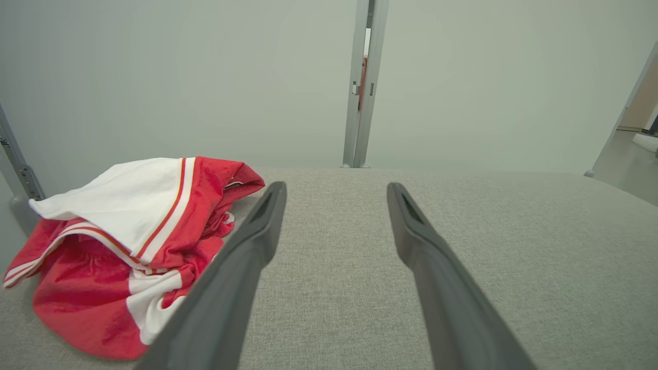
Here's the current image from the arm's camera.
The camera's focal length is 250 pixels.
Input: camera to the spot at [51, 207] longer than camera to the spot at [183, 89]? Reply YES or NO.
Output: NO
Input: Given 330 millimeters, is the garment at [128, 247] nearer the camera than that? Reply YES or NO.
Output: YES
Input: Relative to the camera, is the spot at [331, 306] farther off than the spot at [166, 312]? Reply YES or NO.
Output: YES
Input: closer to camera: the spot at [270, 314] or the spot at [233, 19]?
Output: The spot at [270, 314]
